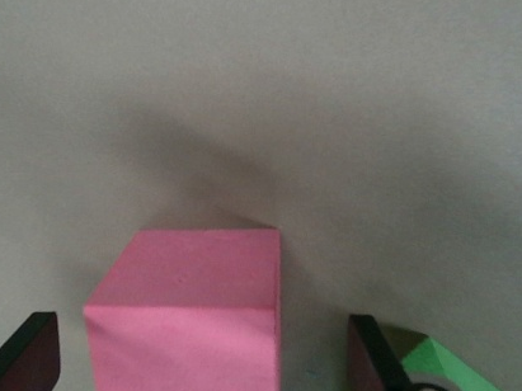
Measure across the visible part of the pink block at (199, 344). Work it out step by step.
Actual size ≈ 5.6 cm
Edge pixels: (89, 344), (278, 344)
Size in pixels = 278 − 89 = 189 px
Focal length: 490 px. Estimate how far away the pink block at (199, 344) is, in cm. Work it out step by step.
Distance from the camera = focal length × actual size ÷ size in pixels = 490 × 5.6 ÷ 189 = 14.5 cm
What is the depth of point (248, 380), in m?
0.14
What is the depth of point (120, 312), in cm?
14.3
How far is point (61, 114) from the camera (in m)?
0.20
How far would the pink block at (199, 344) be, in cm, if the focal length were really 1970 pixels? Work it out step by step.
Distance from the camera = focal length × actual size ÷ size in pixels = 1970 × 5.6 ÷ 189 = 58.4 cm
